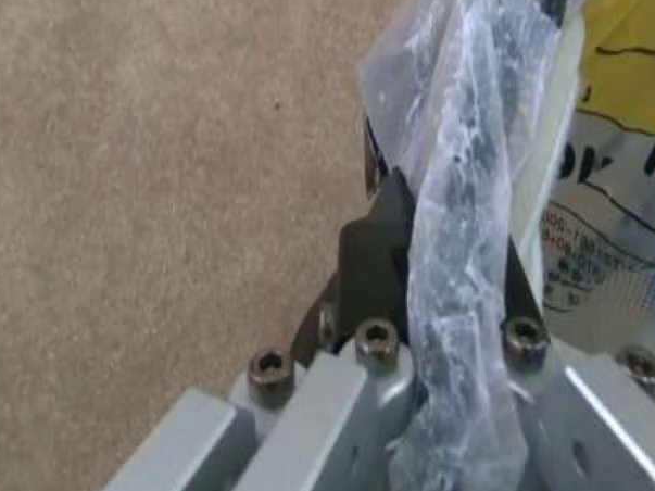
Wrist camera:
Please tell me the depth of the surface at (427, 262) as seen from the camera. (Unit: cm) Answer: 11.0
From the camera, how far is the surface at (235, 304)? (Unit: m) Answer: 0.407
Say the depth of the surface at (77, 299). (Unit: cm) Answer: 38.7
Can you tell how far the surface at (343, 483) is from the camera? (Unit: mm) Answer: 85
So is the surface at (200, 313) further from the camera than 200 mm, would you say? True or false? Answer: true
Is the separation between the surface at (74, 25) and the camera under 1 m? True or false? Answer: true
